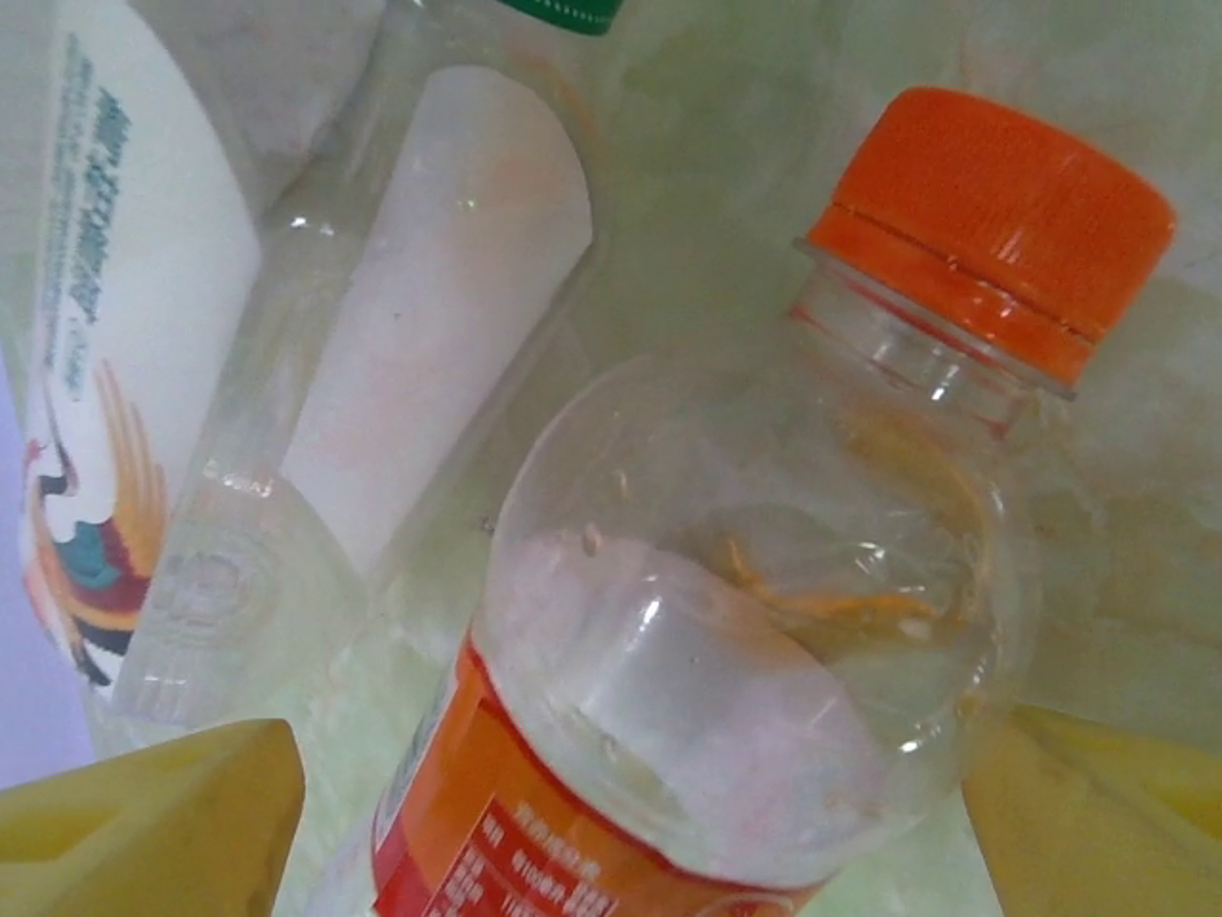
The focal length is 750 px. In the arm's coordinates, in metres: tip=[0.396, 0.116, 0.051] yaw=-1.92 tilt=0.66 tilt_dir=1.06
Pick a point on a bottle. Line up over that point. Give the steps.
Bottle: at (745, 686)
Where the gripper would land: (630, 751)
Offset right in the image ≈ 0.019 m
Offset up in the image ≈ 0.021 m
Image right, in the arm's axes = (cos(yaw), sin(yaw)) = (cos(-1.92), sin(-1.92)) = (-0.342, -0.940)
Image up, in the arm's axes = (-sin(yaw), cos(yaw)) = (0.940, -0.342)
Move = offset right × image right + offset up × image up = 0.019 × (-0.342, -0.940) + 0.021 × (0.940, -0.342) = (0.013, -0.025) m
New position = tip + move = (0.396, 0.116) + (0.013, -0.025) = (0.409, 0.091) m
Distance to move = √(0.013² + (-0.025)²) = 0.028 m
Lined up before the move (within 0.02 m)? 0.028 ≥ 0.02, so no
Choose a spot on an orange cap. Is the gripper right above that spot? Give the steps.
Orange cap: at (969, 205)
Where the gripper would land: (630, 751)
Offset right in the image ≈ 0.029 m
Offset up in the image ≈ 0.064 m
Image right, in the arm's axes = (cos(yaw), sin(yaw)) = (cos(-1.92), sin(-1.92)) = (-0.342, -0.940)
Image up, in the arm's axes = (-sin(yaw), cos(yaw)) = (0.940, -0.342)
Move = offset right × image right + offset up × image up = 0.029 × (-0.342, -0.940) + 0.064 × (0.940, -0.342) = (0.050, -0.049) m
New position = tip + move = (0.396, 0.116) + (0.050, -0.049) = (0.446, 0.067) m
Distance to move = √(0.050² + (-0.049)²) = 0.070 m
Lined up (within 0.02 m)? 0.070 ≥ 0.02, so no
